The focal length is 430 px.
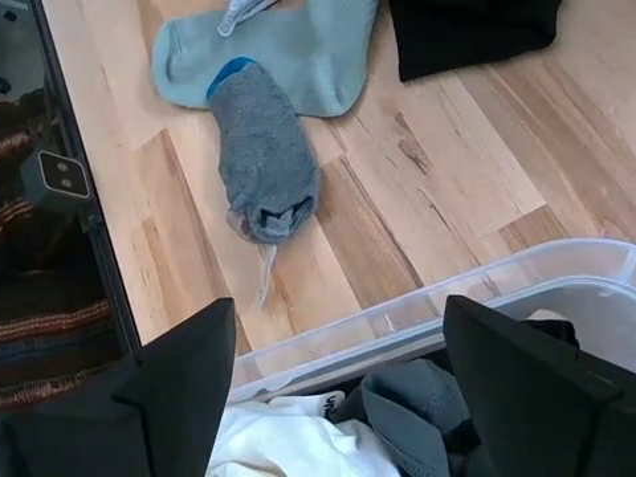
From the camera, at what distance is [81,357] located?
50.8 centimetres

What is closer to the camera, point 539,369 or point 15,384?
point 539,369

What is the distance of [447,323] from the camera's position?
4.11 inches

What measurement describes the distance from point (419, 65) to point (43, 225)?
1.888ft

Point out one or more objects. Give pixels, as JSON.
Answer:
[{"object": "clear plastic bin", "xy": [616, 286]}]

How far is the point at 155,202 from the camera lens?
370 mm

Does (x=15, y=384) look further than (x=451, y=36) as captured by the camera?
Yes

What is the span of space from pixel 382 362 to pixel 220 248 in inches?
7.86

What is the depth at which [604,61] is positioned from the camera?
0.257 metres

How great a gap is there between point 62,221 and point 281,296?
18.99 inches

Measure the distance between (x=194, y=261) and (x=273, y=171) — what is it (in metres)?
0.101

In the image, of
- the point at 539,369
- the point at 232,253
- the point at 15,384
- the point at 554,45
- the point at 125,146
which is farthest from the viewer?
the point at 15,384

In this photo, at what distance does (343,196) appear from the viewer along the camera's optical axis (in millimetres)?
305

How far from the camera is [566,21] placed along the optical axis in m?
0.269

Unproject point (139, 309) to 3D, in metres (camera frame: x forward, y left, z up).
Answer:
(0.356, 0.150, -0.060)

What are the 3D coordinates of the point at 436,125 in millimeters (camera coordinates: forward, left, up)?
(289, -79, 76)

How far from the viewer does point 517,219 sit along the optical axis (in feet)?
0.852

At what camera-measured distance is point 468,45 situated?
0.277 meters
